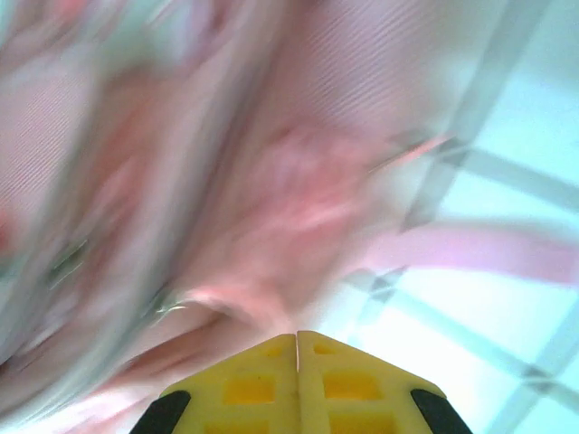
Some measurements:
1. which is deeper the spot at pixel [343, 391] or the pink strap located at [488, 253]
The pink strap located at [488, 253] is deeper.
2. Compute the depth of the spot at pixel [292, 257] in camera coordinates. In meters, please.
0.242 meters, roughly.
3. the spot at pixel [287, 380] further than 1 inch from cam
yep
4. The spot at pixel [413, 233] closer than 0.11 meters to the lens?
nope
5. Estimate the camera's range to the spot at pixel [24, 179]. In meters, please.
Depth: 0.277 meters.
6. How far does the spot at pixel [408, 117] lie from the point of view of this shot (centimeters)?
22.0 centimeters from the camera.
